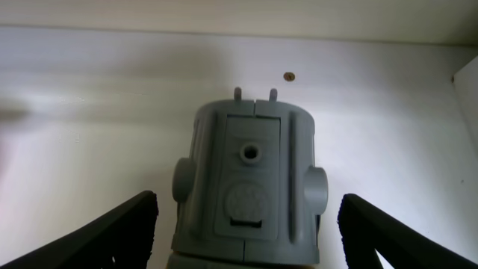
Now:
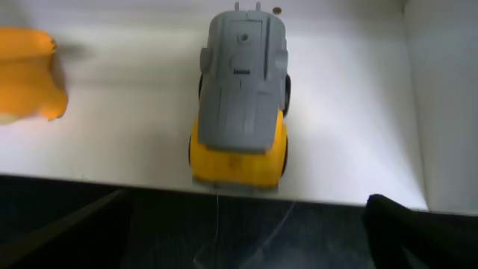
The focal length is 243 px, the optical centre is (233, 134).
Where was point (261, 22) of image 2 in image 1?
[278, 119]
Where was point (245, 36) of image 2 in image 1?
[252, 150]
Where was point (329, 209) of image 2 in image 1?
out of view
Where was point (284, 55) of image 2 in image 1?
[319, 177]
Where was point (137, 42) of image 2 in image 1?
[103, 112]
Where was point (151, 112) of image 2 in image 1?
hidden
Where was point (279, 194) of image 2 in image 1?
out of view
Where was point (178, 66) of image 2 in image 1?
[155, 148]
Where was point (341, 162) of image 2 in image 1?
out of view
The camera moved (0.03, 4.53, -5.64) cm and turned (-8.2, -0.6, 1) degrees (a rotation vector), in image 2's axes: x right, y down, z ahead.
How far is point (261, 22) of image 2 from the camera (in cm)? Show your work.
In image 1: (278, 119)
Lens distortion: small
With the camera's turn undone = (278, 119) rotated by (8.2, 0.6, -1) degrees = (281, 83)
Disparity in y = 83 - 22 = 61 px
Pixels from centre = 83 - 134 = -51 px
Depth = (focal length * move down - pixels from centre * move ahead) / disparity = (243 * 4.53 - (-51) * (-5.64)) / 61 = (1100.79 - 287.64) / 61 = 813.15 / 61 = 13.3 cm
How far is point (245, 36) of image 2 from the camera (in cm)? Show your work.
In image 1: (252, 150)
Lens distortion: small
With the camera's turn undone = (252, 150) rotated by (8.2, 0.6, -1) degrees = (255, 115)
Disparity in y = 115 - 36 = 79 px
Pixels from centre = 115 - 134 = -19 px
Depth = (focal length * move down - pixels from centre * move ahead) / disparity = (243 * 4.53 - (-19) * (-5.64)) / 79 = (1100.79 - 107.16) / 79 = 993.63 / 79 = 12.6 cm
